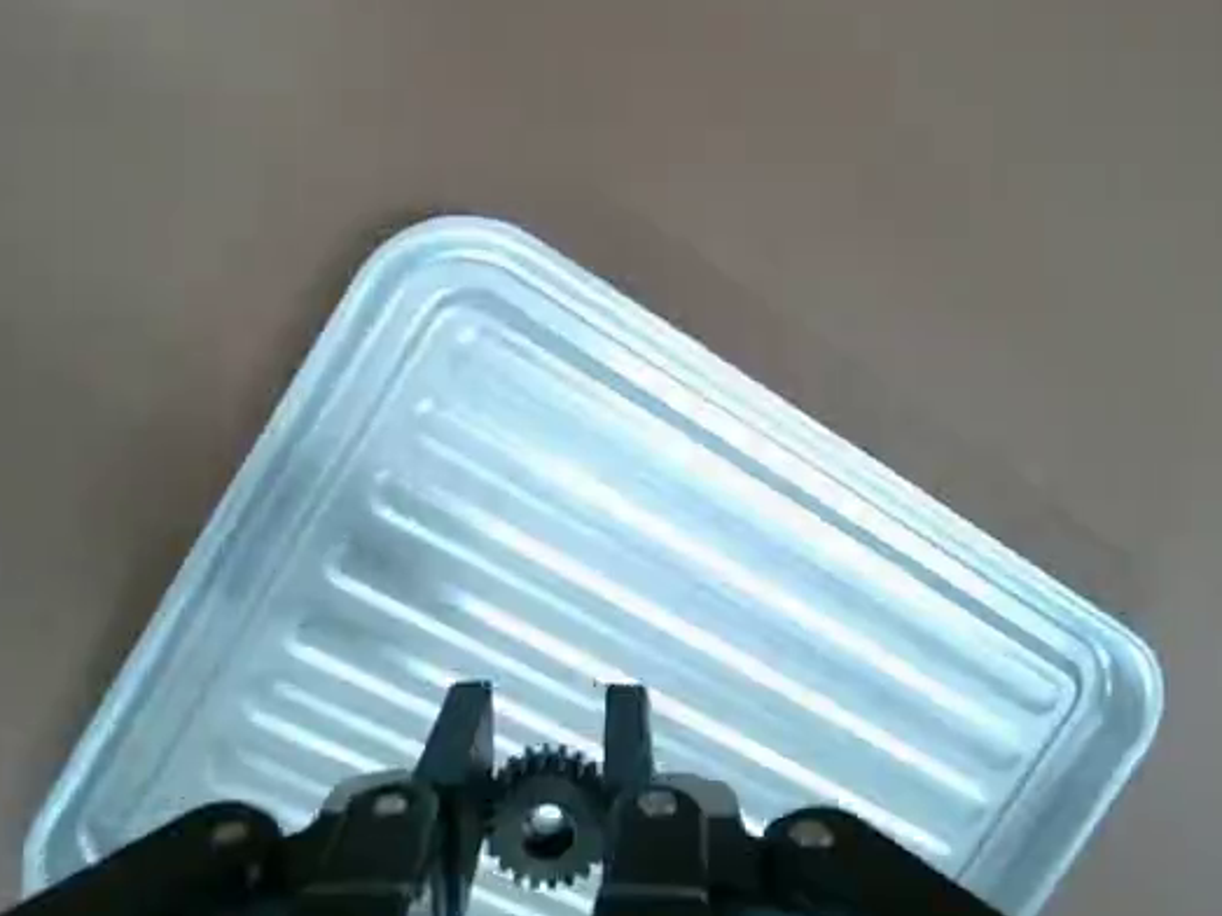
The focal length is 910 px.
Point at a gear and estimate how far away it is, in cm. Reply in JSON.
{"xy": [545, 833], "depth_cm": 15.1}
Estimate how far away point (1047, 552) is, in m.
0.259
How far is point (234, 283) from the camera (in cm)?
20.4
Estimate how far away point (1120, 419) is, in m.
0.256
